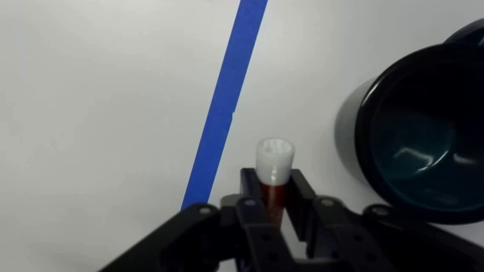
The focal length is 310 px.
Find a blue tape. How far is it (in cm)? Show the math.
Position in the image: (215, 130)
Edge pixels: (211, 101), (235, 108)
Size in pixels = √((235 − 211)² + (108 − 101)²) = 25 px
Real size ≈ 2.3 cm
Distance from the camera = focal length × real size / size in pixels = 310 × 2.3 / 25 = 28.5 cm
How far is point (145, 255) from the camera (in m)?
0.096
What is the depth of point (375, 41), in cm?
26.0
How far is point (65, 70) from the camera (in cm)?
31.5
